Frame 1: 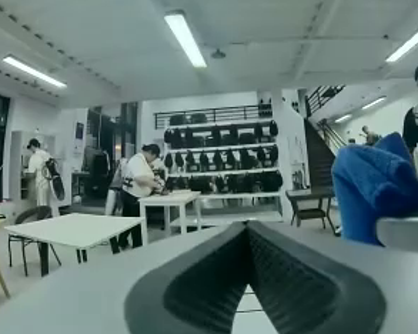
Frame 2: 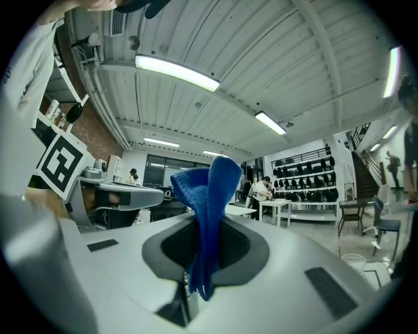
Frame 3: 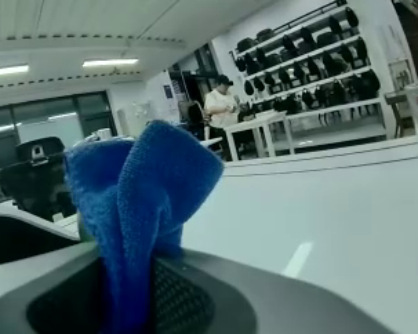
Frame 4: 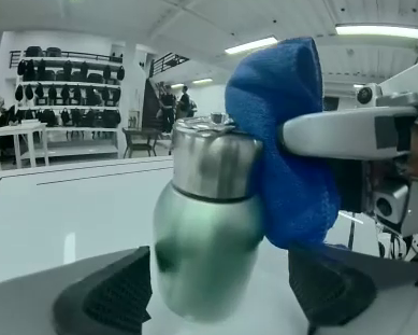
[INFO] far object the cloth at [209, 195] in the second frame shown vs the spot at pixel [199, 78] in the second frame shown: spot at pixel [199, 78] in the second frame shown
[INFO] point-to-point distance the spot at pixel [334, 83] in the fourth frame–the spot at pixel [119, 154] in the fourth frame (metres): 5.71
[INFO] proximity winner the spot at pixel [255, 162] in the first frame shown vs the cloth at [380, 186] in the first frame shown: cloth at [380, 186] in the first frame shown
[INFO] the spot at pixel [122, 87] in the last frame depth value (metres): 2.77
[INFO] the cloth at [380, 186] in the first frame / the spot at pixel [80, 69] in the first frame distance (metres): 4.19
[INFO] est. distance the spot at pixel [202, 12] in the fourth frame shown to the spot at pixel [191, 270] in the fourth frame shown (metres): 3.32
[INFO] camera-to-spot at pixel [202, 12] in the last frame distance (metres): 2.08
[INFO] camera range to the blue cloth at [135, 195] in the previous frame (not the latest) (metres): 0.09
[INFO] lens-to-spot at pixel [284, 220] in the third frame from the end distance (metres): 2.43
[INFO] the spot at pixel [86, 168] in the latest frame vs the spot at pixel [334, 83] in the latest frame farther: spot at pixel [334, 83] in the latest frame
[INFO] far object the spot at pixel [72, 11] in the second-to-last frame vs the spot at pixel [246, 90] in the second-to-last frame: spot at pixel [246, 90] in the second-to-last frame
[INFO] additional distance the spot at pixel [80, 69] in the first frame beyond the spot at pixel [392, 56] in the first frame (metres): 1.15
